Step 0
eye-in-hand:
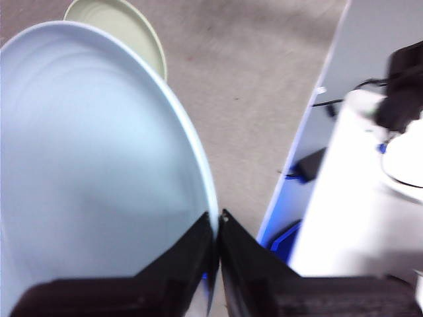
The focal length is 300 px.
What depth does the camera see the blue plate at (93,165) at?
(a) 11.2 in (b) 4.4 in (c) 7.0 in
c
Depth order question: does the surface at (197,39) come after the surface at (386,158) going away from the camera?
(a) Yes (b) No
a
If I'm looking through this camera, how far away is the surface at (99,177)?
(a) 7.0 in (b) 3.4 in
a
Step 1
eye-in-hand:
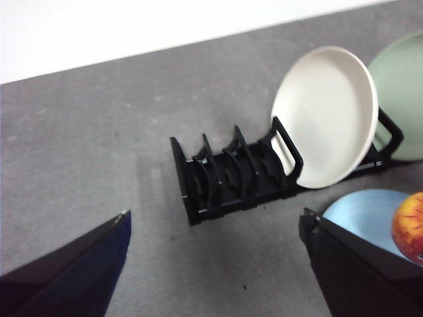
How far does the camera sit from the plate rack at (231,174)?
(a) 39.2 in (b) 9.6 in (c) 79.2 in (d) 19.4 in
d
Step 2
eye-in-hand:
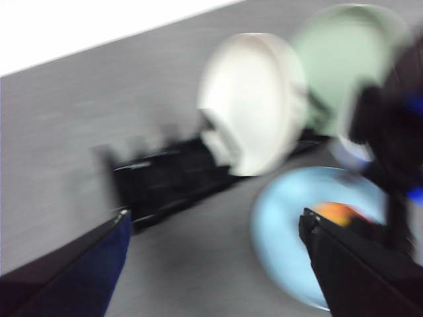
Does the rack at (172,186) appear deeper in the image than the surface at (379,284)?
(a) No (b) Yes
b
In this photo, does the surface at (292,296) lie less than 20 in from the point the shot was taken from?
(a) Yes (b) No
a
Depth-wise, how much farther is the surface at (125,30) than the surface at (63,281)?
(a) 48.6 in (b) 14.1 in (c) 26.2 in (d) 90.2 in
c
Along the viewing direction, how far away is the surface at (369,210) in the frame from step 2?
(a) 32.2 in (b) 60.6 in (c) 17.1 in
c
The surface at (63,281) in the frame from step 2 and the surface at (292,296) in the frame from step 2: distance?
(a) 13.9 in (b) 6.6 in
a
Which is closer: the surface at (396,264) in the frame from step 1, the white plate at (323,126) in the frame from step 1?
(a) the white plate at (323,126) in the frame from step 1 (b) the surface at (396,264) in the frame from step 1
b
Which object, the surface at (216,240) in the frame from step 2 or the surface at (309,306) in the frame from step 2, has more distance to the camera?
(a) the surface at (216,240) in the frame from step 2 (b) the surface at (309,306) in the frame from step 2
a
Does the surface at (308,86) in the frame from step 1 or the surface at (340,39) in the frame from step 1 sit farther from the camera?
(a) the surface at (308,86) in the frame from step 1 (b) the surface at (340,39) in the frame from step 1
b
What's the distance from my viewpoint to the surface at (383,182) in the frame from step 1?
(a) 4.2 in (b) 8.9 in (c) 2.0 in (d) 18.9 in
d
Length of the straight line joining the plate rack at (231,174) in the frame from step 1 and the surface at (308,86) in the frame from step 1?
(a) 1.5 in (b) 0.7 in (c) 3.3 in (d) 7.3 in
d
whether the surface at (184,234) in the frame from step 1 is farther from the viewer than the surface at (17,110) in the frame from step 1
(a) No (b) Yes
a
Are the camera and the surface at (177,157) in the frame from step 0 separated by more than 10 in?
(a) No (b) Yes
a
